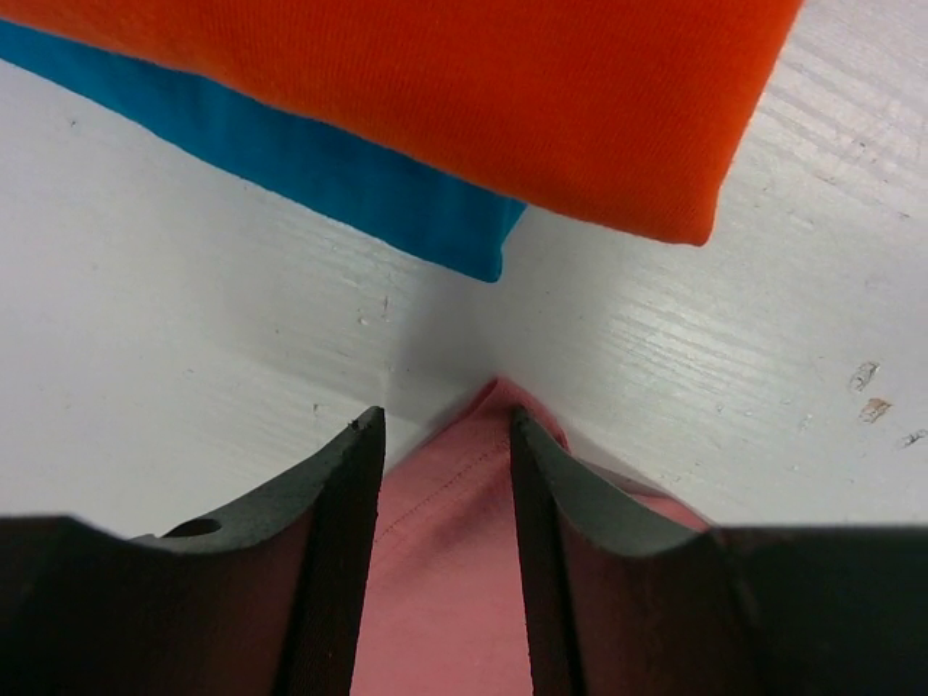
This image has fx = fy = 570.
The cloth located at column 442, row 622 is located 87 mm from the end effector's fingertips.
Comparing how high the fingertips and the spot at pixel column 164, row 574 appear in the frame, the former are higher.
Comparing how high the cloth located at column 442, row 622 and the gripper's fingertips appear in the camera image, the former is lower.
